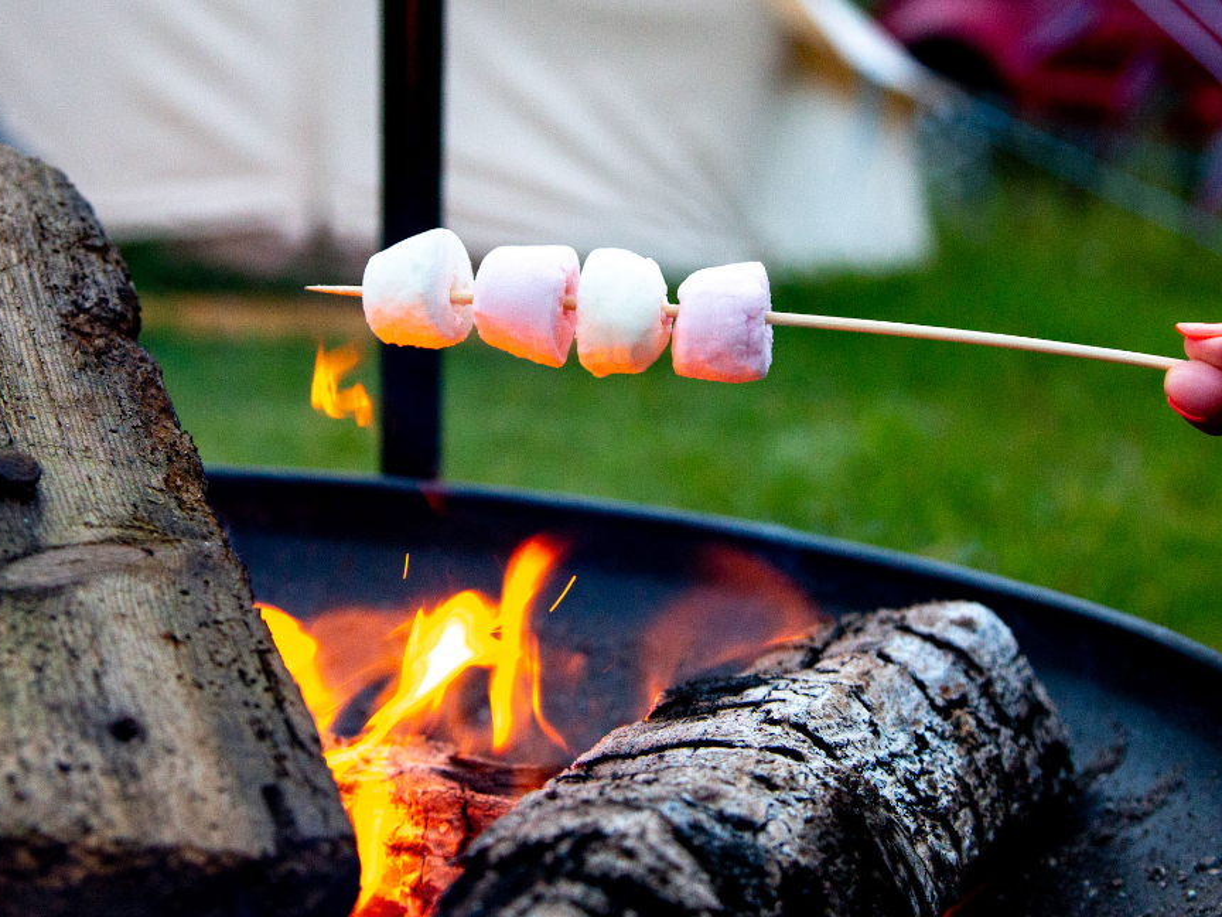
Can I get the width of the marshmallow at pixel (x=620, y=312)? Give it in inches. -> The breadth of the marshmallow at pixel (x=620, y=312) is about 1 in.
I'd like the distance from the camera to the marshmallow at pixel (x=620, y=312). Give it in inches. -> In this image, the depth of the marshmallow at pixel (x=620, y=312) is roughly 17 in.
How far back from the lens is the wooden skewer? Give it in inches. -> The depth of the wooden skewer is 17 in.
